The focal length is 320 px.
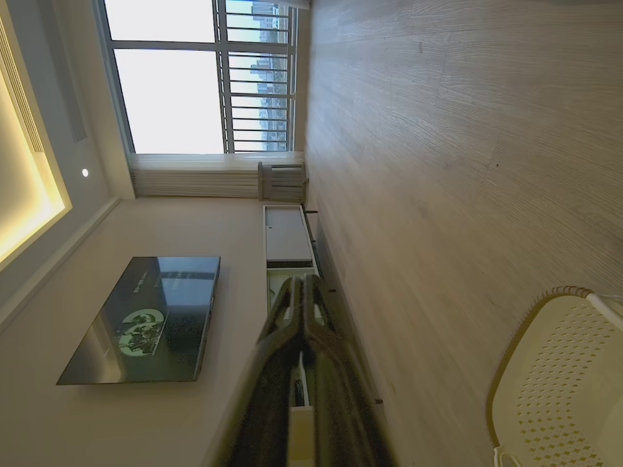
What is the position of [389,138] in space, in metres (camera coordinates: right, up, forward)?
(0.313, 0.378, 1.306)

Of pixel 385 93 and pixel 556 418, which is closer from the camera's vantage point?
pixel 556 418

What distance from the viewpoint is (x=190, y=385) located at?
5.917 feet

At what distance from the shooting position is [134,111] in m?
4.23

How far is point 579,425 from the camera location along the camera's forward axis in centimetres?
47.4

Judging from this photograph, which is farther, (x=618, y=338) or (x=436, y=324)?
(x=436, y=324)

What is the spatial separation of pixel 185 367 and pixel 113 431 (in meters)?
0.44

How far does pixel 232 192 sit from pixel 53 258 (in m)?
1.97

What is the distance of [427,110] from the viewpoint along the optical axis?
3.230 ft

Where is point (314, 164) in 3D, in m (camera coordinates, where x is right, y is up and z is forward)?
(0.031, 0.685, 3.249)

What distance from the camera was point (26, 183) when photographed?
2.93 m

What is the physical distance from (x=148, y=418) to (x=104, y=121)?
363.8 centimetres

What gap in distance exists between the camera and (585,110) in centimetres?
49.7

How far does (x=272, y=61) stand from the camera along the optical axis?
3.88 metres

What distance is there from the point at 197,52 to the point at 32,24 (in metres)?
1.66

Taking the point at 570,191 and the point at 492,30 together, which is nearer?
the point at 570,191

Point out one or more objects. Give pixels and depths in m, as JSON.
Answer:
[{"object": "low white cabinet", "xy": [285, 237], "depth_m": 2.468}, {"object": "basket", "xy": [599, 383], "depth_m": 0.448}, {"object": "wall television", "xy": [145, 317], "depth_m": 2.148}]

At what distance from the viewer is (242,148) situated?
4328mm
